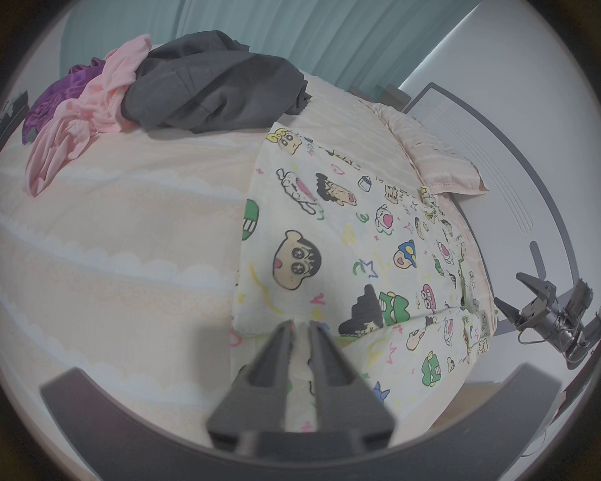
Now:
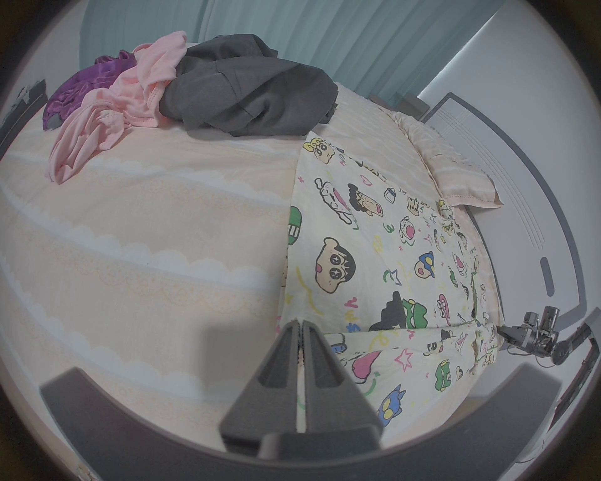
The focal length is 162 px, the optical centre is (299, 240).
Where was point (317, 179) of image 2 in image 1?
[279, 170]
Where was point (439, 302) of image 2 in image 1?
[423, 293]
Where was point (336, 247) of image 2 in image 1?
[300, 240]
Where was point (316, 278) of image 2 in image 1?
[274, 274]
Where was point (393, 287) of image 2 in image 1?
[365, 280]
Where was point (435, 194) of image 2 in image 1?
[417, 182]
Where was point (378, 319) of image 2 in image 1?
[349, 316]
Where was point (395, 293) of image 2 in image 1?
[368, 287]
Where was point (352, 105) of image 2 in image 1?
[329, 97]
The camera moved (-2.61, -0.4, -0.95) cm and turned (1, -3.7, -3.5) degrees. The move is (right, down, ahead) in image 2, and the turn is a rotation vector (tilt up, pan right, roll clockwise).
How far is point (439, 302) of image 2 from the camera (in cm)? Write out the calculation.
Same point in image 1: (423, 293)
Lens distortion: too large to triangulate
Depth ≈ 18.3 cm
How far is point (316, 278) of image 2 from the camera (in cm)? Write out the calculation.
Same point in image 1: (274, 274)
Lens distortion: small
With the camera's turn undone = (274, 274) rotated by (-1, 3.7, 3.5) degrees = (282, 275)
Disparity in x = 282 - 316 = -34 px
Pixels from centre = 282 - 299 = -17 px
Depth = (focal length * move right - pixels from centre * move ahead) / disparity = (162 * (-2.61) - (-17) * (-0.95)) / (-34) = (-422.82 - 16.15) / (-34) = -438.97 / (-34) = 12.9 cm
